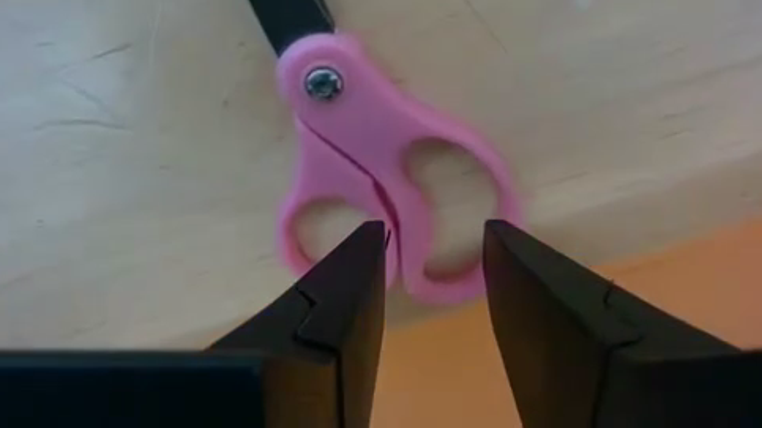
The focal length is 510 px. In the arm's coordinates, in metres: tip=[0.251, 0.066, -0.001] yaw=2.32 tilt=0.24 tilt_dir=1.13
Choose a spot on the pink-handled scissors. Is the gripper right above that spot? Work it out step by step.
Pink-handled scissors: at (362, 153)
Going straight down, the gripper lands at: (429, 205)
Offset right in the picture ≈ -0.015 m
Offset up in the picture ≈ 0.016 m
Picture right, in the arm's axes = (cos(yaw), sin(yaw)) = (cos(2.32), sin(2.32)) = (-0.681, 0.732)
Picture up, in the arm's axes = (-sin(yaw), cos(yaw)) = (-0.732, -0.681)
Move = offset right · picture right + offset up · picture up = -0.015 · (-0.681, 0.732) + 0.016 · (-0.732, -0.681) = (-0.001, -0.022) m
Target = tip + move = (0.251, 0.066) + (-0.001, -0.022) = (0.250, 0.044) m
Length of the move = √((-0.001)² + (-0.022)²) = 0.022 m
Lined up (within 0.02 m)? 0.022 ≥ 0.02, so no
